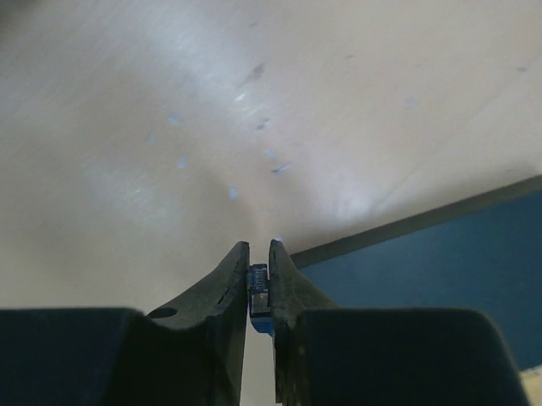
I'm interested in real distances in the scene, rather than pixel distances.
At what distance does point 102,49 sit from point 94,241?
0.337ft

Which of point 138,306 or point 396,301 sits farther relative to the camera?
point 138,306

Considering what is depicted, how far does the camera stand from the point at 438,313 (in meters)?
0.03

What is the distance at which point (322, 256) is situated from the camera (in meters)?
0.17

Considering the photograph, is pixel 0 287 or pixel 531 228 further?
pixel 0 287

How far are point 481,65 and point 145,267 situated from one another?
215 mm

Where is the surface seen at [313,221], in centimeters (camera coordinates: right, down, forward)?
(2.4, 1.1, 19.1)

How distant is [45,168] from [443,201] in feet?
0.72

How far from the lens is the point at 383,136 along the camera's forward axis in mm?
185

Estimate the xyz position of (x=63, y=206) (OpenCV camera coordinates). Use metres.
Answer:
(-0.114, 0.002, 0.186)

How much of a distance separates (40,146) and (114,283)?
85 mm

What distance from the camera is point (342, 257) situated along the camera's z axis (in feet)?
0.55

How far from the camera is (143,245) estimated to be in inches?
7.49

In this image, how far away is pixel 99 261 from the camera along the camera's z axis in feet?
0.63

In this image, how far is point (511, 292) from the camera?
17.2 cm

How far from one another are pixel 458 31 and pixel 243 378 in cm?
23.0

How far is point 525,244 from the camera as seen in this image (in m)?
0.17

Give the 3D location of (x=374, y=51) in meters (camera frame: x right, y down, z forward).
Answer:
(0.054, -0.080, 0.178)

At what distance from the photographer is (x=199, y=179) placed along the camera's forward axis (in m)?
0.19

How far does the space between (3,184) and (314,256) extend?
0.17 m
